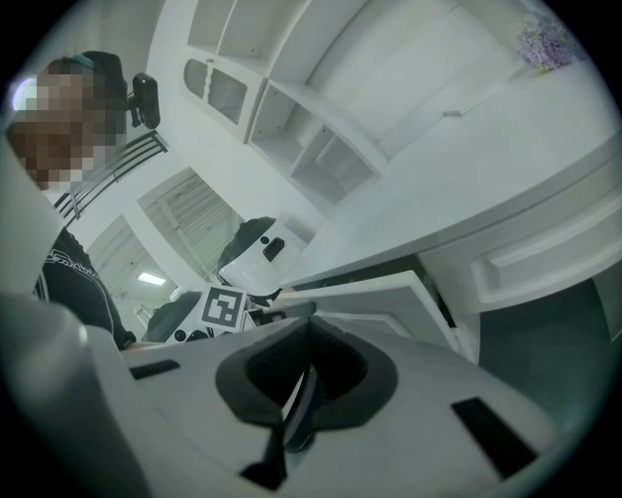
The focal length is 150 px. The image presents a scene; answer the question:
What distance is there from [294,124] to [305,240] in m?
0.854

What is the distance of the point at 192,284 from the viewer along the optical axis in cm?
117.3

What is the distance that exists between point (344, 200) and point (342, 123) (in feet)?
0.954

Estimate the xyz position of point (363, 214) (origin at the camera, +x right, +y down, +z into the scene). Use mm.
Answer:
(110, -70, 295)

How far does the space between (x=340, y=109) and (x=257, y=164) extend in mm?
705

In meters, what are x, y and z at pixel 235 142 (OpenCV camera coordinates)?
(-0.567, -0.793, 0.901)

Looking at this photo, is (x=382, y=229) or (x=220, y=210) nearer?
(x=382, y=229)

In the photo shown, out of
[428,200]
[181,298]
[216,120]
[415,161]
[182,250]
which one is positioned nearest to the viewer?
[428,200]

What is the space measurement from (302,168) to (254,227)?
1.511 ft

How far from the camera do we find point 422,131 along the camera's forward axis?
0.392 m

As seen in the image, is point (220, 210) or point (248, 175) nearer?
point (248, 175)

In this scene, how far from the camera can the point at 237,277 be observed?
825 millimetres

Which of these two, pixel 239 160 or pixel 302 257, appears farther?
pixel 239 160

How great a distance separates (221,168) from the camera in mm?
1180

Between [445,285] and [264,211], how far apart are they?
4.428 feet

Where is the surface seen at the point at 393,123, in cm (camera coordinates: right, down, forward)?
(32.1, -48.4, 42.9)

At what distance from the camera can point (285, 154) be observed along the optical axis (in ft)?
2.012

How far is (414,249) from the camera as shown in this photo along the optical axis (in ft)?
0.424

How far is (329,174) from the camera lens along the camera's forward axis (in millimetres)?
730

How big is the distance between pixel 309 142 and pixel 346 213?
10.92 inches

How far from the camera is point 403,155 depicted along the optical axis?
0.389 metres

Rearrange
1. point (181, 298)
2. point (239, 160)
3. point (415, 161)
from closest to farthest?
point (415, 161) → point (181, 298) → point (239, 160)

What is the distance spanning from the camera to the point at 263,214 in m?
1.341
